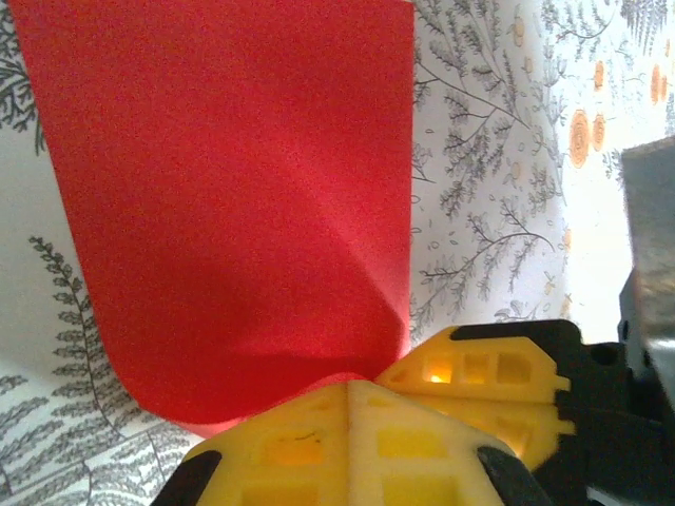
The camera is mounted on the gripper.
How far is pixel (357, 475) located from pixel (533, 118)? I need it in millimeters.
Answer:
219
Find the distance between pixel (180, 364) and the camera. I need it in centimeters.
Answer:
10.0
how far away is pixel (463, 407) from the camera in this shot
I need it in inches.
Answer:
4.7
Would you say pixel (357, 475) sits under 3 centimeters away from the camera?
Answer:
No
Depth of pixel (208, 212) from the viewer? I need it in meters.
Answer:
0.100
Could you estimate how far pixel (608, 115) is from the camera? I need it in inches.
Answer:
12.2
